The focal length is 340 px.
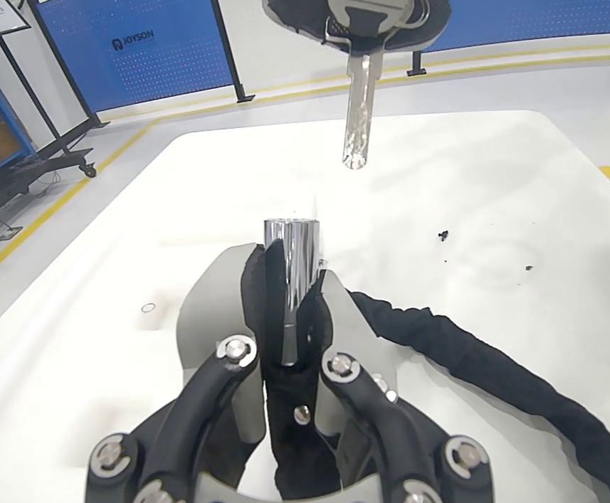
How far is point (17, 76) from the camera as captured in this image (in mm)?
2585

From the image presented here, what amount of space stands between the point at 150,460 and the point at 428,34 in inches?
5.32

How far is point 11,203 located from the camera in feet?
7.27

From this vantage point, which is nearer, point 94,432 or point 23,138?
point 94,432

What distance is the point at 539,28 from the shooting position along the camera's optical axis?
2.43 meters

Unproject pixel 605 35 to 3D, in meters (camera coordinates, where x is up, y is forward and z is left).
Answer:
(1.596, 2.502, -2.214)

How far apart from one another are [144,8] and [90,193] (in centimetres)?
163.9

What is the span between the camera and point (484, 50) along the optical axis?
8.676 ft

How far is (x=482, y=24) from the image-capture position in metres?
2.47

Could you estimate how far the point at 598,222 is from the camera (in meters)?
0.31

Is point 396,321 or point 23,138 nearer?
point 396,321

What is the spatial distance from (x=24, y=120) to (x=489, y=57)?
3688 millimetres

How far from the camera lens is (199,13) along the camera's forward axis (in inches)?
104.37

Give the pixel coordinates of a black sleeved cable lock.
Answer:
[570, 418]

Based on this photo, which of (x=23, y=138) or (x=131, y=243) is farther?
(x=23, y=138)

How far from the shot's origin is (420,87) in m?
2.55

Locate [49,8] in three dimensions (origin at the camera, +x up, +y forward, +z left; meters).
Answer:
(2.028, 2.728, 2.111)

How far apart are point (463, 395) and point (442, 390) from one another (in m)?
0.01
